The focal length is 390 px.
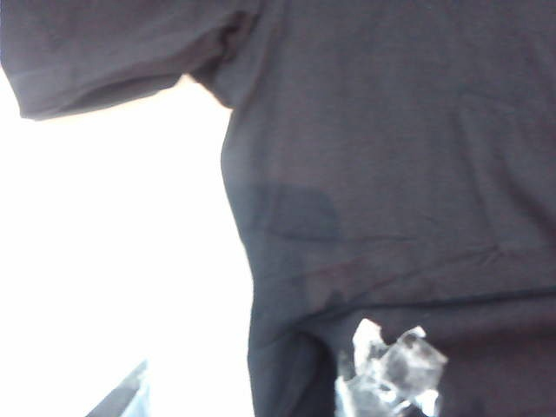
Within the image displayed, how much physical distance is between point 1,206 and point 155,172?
0.052m

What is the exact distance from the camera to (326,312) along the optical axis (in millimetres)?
152

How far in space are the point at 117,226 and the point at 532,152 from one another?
198 millimetres

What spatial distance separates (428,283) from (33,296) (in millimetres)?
148

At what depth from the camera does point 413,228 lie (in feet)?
0.562

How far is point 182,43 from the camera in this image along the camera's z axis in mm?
167

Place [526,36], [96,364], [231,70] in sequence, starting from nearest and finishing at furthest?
[96,364], [231,70], [526,36]

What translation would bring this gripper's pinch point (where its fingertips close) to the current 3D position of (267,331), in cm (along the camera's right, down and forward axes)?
(0.3, 0.7, 5.1)

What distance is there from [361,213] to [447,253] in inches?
1.67

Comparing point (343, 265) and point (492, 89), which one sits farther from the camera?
point (492, 89)

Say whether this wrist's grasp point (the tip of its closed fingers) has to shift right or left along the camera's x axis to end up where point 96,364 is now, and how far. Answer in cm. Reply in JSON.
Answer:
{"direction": "left", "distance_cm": 5.3}

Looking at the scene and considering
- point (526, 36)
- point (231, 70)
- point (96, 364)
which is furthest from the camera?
point (526, 36)

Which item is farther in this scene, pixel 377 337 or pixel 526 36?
pixel 526 36

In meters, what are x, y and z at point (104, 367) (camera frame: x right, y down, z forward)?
(-0.060, 0.052, 0.131)

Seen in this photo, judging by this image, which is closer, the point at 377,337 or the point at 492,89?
the point at 377,337

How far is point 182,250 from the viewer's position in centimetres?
14.7

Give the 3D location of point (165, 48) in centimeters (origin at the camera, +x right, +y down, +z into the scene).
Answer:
(-5.0, -6.7, 16.5)

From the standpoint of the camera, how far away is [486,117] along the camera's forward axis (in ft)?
0.652

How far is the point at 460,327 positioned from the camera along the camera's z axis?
16.2 cm

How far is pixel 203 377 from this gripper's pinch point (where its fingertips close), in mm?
51

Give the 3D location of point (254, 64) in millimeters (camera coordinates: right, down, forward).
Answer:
(-14, -64, 173)

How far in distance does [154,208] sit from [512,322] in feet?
0.511

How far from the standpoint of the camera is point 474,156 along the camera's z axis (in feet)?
0.624

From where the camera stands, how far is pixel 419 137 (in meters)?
0.185

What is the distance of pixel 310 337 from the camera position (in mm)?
148

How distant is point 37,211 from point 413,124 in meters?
0.160

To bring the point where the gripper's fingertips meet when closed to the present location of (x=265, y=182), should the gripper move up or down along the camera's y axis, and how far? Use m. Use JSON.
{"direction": "up", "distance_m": 0.049}
